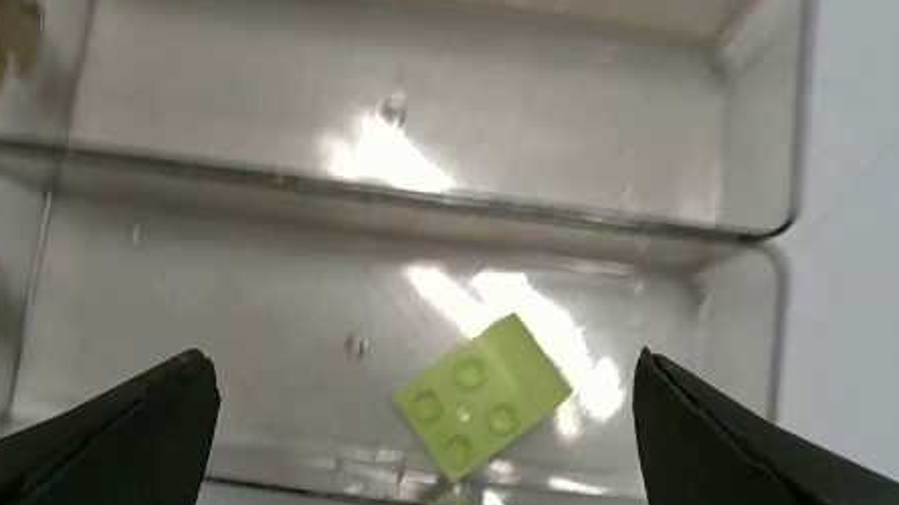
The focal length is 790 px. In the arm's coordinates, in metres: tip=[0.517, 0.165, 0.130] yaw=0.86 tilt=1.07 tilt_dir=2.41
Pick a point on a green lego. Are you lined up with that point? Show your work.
Green lego: at (493, 384)
Where the gripper would land if lowered vertically: (427, 392)
Offset right in the image ~ 0.020 m
Offset up in the image ~ 0.003 m
Image right, in the arm's axes = (cos(yaw), sin(yaw)) = (cos(0.86), sin(0.86)) = (0.652, 0.758)
Image up, in the arm's axes = (-sin(yaw), cos(yaw)) = (-0.758, 0.652)
Move = offset right * image right + offset up * image up = 0.020 * (0.652, 0.758) + 0.003 * (-0.758, 0.652) = (0.011, 0.017) m
Goal = tip + move = (0.517, 0.165) + (0.011, 0.017) = (0.528, 0.182) m
Distance to move = sqrt(0.011**2 + 0.017**2) = 0.02025 m
Lined up (within 0.02 m)? 0.02025 >= 0.02, so no
